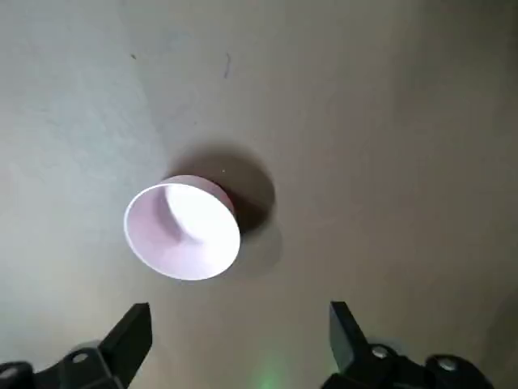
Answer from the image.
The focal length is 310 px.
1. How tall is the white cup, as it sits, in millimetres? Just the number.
43
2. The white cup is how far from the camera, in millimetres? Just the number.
373
